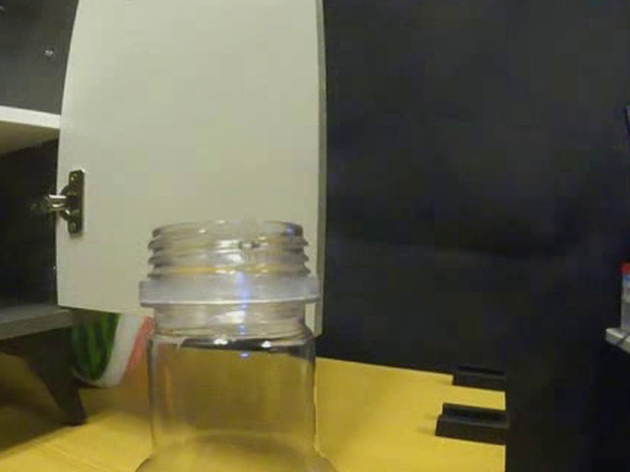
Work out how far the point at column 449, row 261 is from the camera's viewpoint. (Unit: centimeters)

111.5 centimeters

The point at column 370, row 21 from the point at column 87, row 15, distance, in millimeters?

1010 millimeters

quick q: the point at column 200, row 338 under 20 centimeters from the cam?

yes

